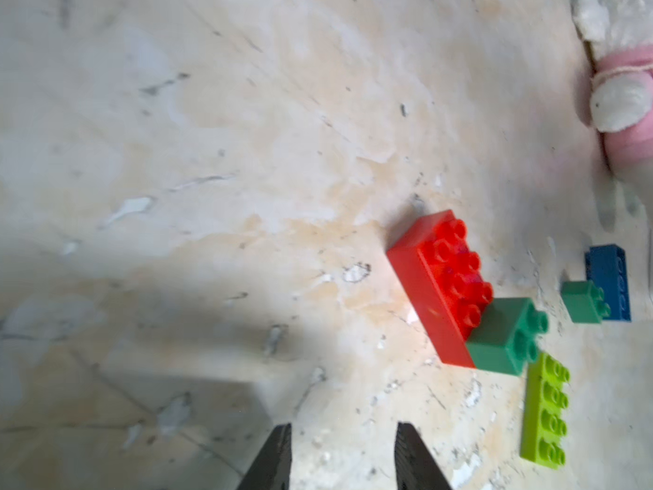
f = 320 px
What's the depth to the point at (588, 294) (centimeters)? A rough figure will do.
Approx. 23 centimeters

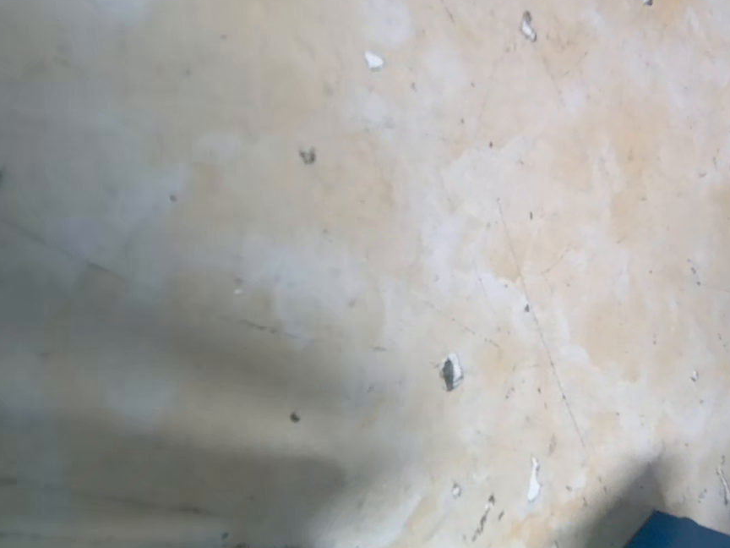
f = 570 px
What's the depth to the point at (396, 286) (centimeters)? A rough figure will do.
Approx. 12 centimeters

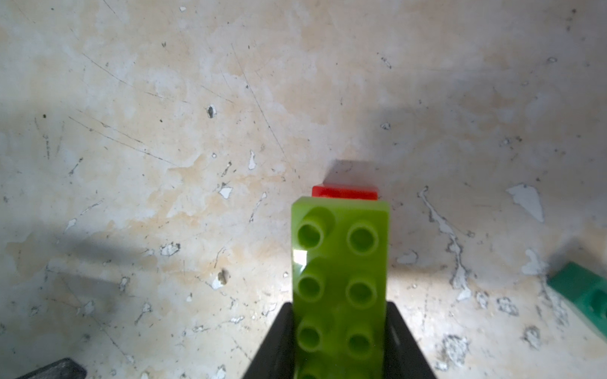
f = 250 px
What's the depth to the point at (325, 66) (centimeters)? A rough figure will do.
Approx. 13 centimeters

